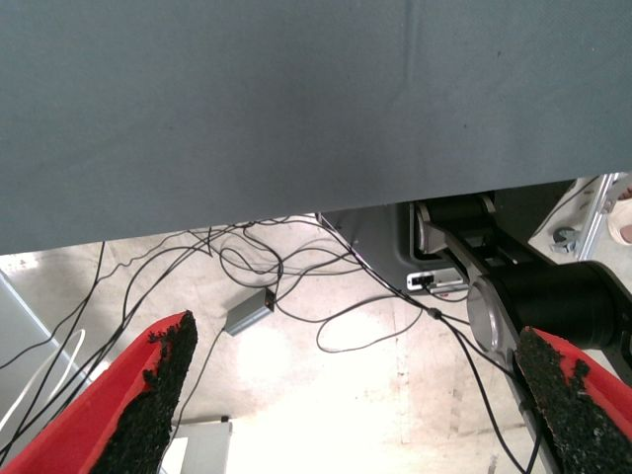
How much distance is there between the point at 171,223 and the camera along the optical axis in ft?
0.754

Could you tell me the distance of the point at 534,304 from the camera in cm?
49.1

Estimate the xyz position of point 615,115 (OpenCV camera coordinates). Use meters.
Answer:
(0.161, -0.069, 0.209)

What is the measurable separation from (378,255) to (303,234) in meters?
0.362

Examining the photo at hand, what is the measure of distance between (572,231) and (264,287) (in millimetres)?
1045

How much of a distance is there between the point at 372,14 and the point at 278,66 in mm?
49

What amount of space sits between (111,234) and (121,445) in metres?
0.197

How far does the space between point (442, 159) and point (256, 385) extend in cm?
162.5

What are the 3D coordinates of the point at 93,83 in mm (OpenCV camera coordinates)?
(-111, -76, 183)

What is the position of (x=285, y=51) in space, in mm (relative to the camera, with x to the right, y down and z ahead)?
(-17, -90, 181)

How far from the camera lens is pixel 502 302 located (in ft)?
1.622

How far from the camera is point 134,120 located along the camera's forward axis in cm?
19.5

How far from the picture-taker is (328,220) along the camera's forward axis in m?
0.884

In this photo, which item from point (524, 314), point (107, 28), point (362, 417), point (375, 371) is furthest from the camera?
point (362, 417)

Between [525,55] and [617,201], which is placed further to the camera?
[617,201]

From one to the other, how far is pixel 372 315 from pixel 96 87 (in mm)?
1347

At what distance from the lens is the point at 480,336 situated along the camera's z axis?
0.562 metres

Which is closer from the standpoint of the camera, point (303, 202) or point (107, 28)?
point (107, 28)

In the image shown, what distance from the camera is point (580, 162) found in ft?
0.733

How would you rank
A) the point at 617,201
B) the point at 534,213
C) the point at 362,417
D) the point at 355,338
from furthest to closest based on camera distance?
1. the point at 362,417
2. the point at 355,338
3. the point at 617,201
4. the point at 534,213

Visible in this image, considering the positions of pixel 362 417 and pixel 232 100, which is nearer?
pixel 232 100

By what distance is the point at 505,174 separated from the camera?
225 millimetres

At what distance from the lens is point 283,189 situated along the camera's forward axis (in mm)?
222
